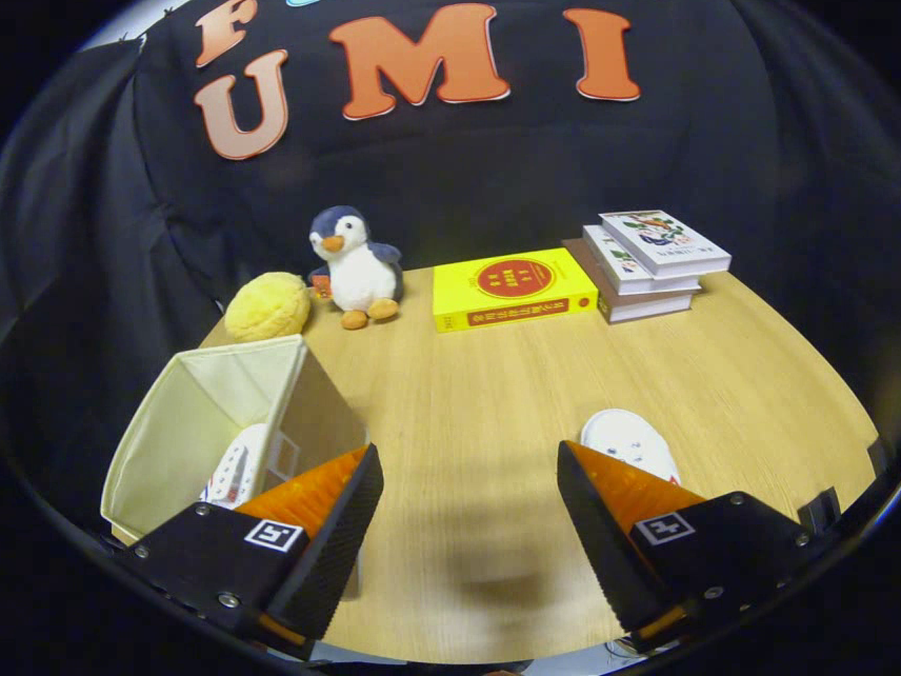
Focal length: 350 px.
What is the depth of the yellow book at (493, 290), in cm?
57.7
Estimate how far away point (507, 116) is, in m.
0.621
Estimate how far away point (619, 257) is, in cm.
53.2
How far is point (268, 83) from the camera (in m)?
0.532
